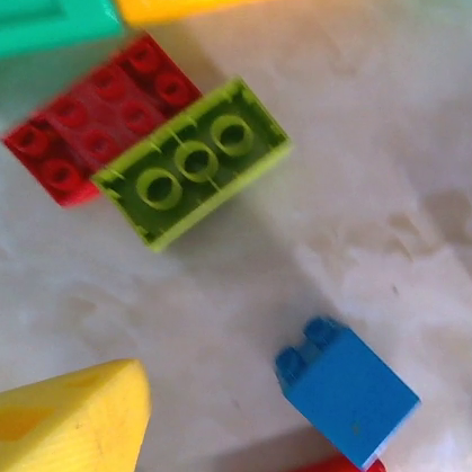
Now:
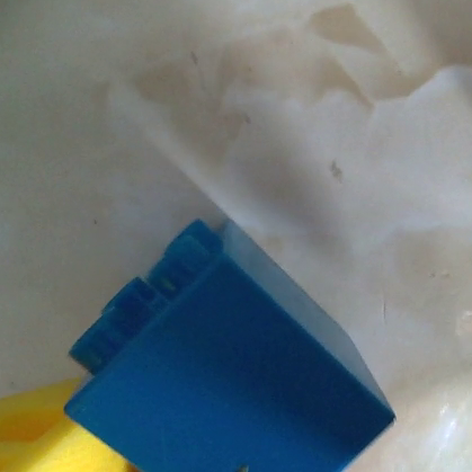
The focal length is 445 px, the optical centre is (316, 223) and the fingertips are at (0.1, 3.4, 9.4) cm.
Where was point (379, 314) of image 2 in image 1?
[413, 369]
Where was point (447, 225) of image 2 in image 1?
[449, 321]
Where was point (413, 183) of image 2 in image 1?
[432, 299]
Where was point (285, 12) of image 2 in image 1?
[376, 214]
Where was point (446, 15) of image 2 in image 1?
[448, 221]
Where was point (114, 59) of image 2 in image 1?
[300, 230]
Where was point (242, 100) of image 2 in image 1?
[354, 253]
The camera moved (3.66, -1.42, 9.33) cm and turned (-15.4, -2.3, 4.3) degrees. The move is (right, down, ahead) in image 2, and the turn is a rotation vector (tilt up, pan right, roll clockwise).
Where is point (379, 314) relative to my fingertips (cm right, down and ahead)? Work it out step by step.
Same point in image 1: (413, 369)
Lens distortion: small
With the camera's turn undone = (413, 369) rotated by (15.4, 2.3, -4.3) degrees = (433, 237)
Parallax in y = 237 − 314 = -77 px
Pixels from centre = 237 − 223 = 14 px
Depth = (focal length × move down − pixels from centre × move ahead) / parallax = (445 × (-1.42) − 14 × 9.33) / (-77) = (-631.9 − 130.62) / (-77) = -762.52 / (-77) = 9.9 cm
Right of the camera = (x − centre x) × depth / focal length = (379 − 316) × 9.9 / 445 = 1.4 cm
Down from the camera = (y − centre y) × depth / focal length = (314 − 223) × 9.9 / 445 = 2.0 cm
From the fingertips = (right, down, depth) − fingertips = (1.4, 2.0, 9.9) − (0.1, 3.4, 9.4) = (1.3, -1.4, 0.5) cm
Between the fingers? maybe
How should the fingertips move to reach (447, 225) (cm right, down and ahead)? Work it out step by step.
Same point in image 1: (449, 321)
Lens distortion: small
With the camera's turn undone = (449, 321) rotated by (15.4, 2.3, -4.3) degrees = (468, 190)
Parallax in y = 190 − 225 = -35 px
Pixels from centre = 190 − 223 = -33 px
Depth = (focal length × move down − pixels from centre × move ahead) / parallax = (445 × (-1.42) − (-33) × 9.33) / (-35) = (-631.9 − (-307.89)) / (-35) = -324.01 / (-35) = 9.3 cm
Right of the camera = (x − centre x) × depth / focal length = (447 − 316) × 9.3 / 445 = 2.7 cm
Down from the camera = (y − centre y) × depth / focal length = (225 − 223) × 9.3 / 445 = 0.0 cm
From the fingertips = (right, down, depth) − fingertips = (2.7, 0.0, 9.3) − (0.1, 3.4, 9.4) = (2.6, -3.4, -0.1) cm
Between the fingers? no
